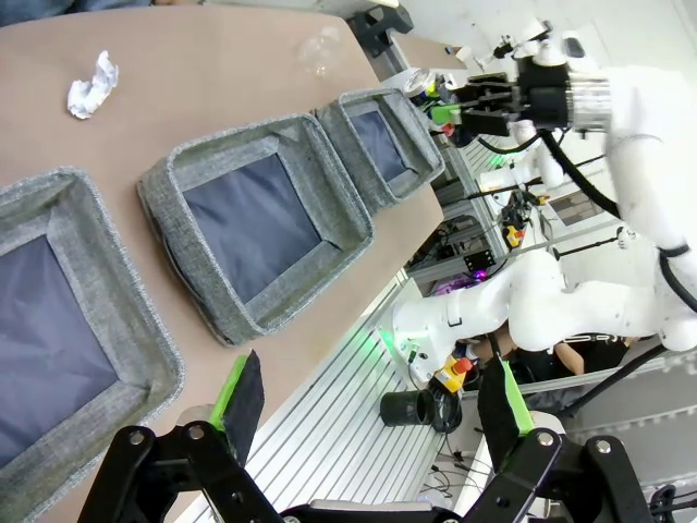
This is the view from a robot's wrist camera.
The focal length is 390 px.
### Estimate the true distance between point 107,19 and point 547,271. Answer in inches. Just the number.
34.2

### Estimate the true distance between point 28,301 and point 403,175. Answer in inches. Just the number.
26.9

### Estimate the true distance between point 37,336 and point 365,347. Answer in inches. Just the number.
25.4

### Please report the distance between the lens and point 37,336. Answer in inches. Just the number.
11.3

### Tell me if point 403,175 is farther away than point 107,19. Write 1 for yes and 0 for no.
1

